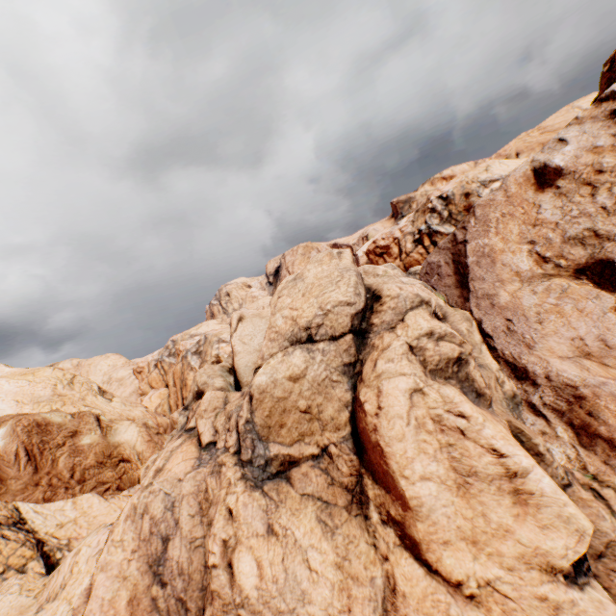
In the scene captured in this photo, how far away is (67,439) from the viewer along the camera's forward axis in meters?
27.6

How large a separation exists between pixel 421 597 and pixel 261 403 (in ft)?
12.4

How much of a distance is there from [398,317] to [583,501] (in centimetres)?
388

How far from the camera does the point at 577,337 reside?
547cm

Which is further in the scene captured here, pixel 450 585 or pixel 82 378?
pixel 82 378

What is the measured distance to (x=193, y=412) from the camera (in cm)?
944

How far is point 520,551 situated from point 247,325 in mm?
7947

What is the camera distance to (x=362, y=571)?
4324 millimetres

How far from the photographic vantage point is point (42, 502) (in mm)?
23906

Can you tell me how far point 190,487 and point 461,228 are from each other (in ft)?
28.0

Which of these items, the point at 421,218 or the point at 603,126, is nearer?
the point at 603,126

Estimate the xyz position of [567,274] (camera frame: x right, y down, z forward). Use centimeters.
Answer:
(495, -63, 588)

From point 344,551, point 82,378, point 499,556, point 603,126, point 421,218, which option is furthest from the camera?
point 421,218

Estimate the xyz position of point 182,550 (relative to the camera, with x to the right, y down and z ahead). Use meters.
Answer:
(-2.46, 4.73, 6.02)

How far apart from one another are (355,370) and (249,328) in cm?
478

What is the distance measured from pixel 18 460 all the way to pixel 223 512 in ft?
94.0

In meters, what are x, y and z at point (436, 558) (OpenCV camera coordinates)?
(1.64, 3.20, 3.93)

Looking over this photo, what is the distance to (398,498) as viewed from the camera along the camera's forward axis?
14.4 feet

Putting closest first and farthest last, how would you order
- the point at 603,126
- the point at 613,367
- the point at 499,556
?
the point at 499,556
the point at 613,367
the point at 603,126

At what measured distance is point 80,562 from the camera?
1606 cm

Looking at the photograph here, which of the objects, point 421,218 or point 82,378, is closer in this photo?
point 82,378

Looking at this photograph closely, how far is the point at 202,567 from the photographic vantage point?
590 centimetres

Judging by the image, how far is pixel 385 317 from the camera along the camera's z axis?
570 cm
